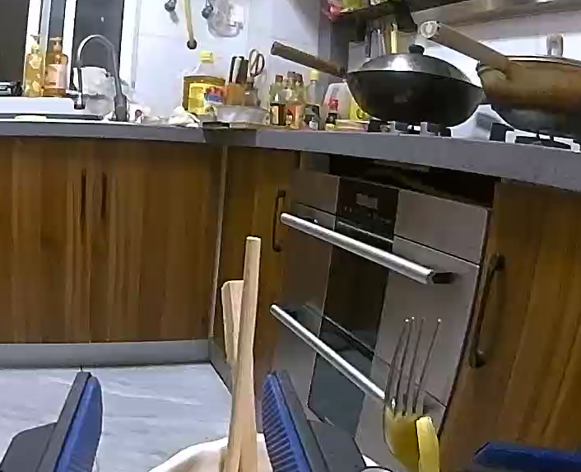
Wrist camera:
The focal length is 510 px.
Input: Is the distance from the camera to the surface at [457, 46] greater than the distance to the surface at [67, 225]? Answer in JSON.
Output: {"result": false}
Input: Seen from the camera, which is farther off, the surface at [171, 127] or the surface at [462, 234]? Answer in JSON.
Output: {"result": "surface at [171, 127]"}
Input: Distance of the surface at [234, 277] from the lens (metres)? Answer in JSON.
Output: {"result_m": 1.49}
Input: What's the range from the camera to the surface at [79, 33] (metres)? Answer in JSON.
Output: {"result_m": 1.91}
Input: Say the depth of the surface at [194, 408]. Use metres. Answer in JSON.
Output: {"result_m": 1.40}
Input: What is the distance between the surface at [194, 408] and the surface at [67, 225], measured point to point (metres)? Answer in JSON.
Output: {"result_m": 0.66}
